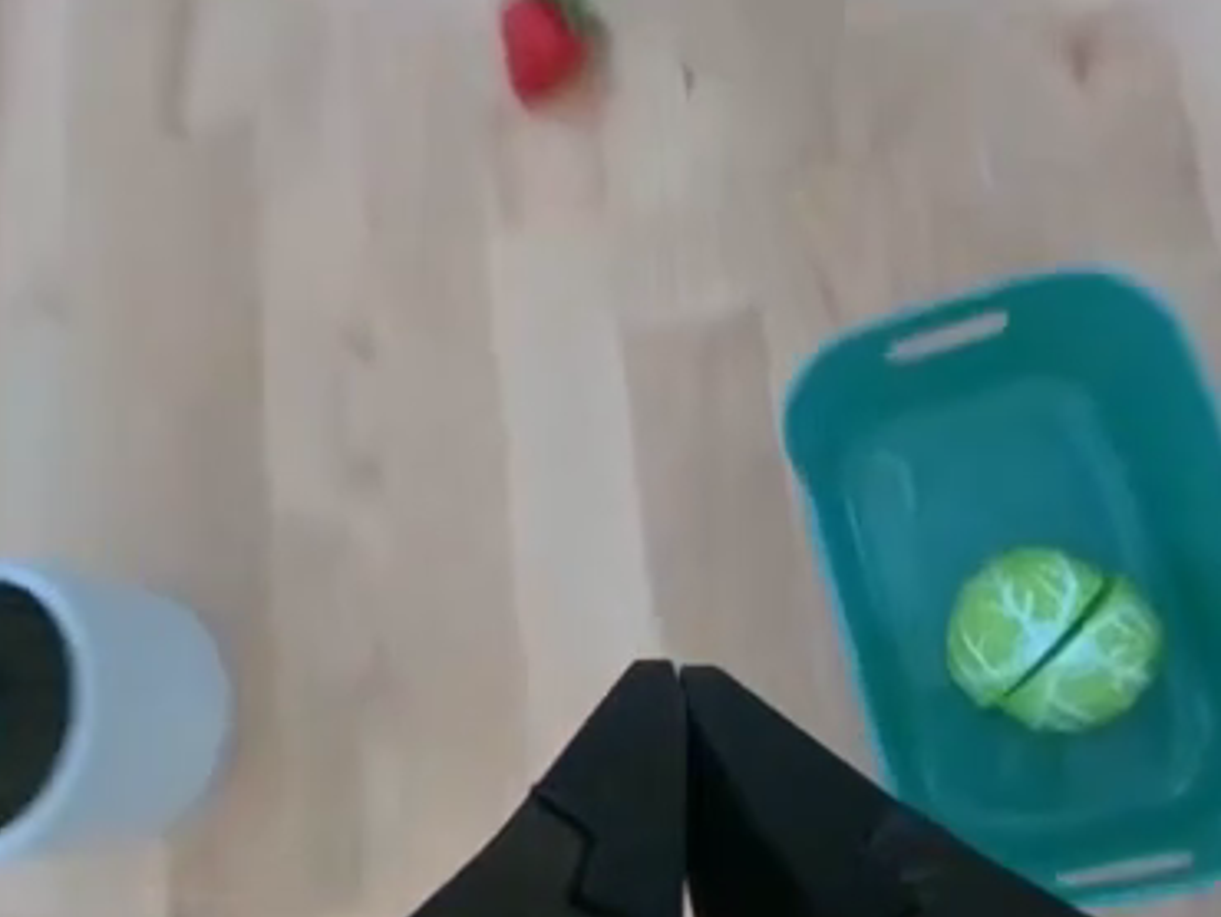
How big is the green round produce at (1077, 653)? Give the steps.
Actual span ≈ 5.1 cm
Edges: (959, 601), (1146, 683)
Span in pixels = √((1146 - 959)² + (683 - 601)²) = 204 px
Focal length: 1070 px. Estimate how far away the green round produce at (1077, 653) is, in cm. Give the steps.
Distance = focal length · actual span / span in pixels = 1070 · 5.1 / 204 = 26.8 cm
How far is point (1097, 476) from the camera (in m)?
0.319
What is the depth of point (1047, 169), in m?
0.343
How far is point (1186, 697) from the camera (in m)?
0.298
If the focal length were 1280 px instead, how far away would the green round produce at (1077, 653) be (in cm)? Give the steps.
Distance = focal length · actual span / span in pixels = 1280 · 5.1 / 204 = 32.0 cm
